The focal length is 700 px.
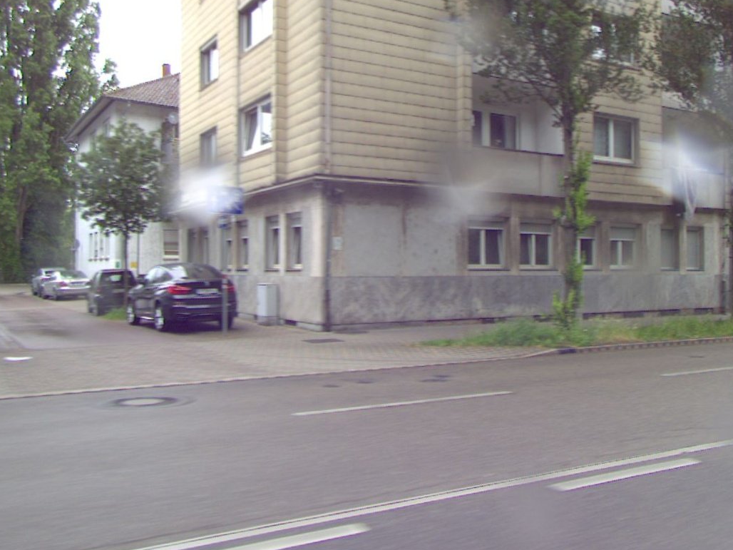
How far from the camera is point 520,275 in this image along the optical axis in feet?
64.8

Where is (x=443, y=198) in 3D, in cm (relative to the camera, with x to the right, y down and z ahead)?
(200, -192, 1834)

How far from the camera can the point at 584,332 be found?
1465 centimetres

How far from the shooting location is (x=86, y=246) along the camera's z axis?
4220 cm

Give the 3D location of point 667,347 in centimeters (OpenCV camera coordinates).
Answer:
(565, 130, 1350)

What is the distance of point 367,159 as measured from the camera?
17080mm

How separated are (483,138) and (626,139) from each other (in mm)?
4971

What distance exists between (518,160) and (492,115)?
12.3 feet

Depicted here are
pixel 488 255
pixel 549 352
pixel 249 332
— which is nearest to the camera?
pixel 549 352

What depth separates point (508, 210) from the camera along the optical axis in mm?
19487

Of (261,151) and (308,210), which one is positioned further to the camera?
(261,151)

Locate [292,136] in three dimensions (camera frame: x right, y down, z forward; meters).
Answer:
(-1.85, -3.32, 17.40)

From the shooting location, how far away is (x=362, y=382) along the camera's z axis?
9.46 metres

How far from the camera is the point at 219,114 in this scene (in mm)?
21857

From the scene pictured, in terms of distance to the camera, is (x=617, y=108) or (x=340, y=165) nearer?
(x=340, y=165)

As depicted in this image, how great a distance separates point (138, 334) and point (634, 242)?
15433 mm

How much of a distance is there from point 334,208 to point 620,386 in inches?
356

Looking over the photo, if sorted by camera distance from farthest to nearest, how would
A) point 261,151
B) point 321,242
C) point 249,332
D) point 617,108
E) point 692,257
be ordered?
1. point 692,257
2. point 617,108
3. point 261,151
4. point 321,242
5. point 249,332

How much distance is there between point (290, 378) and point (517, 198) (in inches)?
461

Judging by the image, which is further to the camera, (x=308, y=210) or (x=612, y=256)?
(x=612, y=256)

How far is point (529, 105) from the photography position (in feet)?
69.3

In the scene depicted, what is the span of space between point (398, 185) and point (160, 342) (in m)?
7.05

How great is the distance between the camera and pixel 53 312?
22540mm
